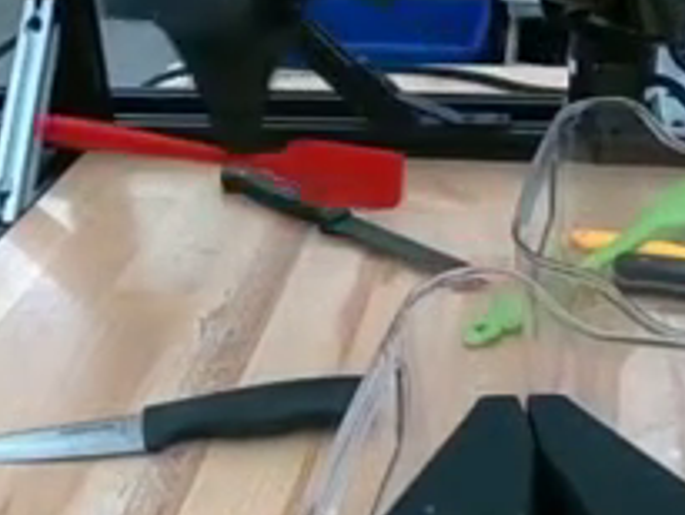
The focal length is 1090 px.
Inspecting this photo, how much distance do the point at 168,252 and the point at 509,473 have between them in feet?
1.854

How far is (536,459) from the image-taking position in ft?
0.284

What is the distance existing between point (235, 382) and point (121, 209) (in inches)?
8.55

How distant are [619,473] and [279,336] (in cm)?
47.1

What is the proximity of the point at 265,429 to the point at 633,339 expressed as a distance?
168 millimetres

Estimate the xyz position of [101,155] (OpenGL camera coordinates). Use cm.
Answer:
(-16.9, 7.3, -76.7)

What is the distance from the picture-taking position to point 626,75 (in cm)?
67.0

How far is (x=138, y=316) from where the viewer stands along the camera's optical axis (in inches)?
22.62

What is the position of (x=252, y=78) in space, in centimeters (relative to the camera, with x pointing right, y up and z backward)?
(-4.2, 8.5, -51.0)

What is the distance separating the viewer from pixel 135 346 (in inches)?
21.61

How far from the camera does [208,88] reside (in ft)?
1.687

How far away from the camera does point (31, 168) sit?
0.703 meters

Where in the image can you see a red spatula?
[312,162]

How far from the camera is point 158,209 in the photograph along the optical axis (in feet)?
2.253

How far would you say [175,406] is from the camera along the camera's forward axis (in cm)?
48.0
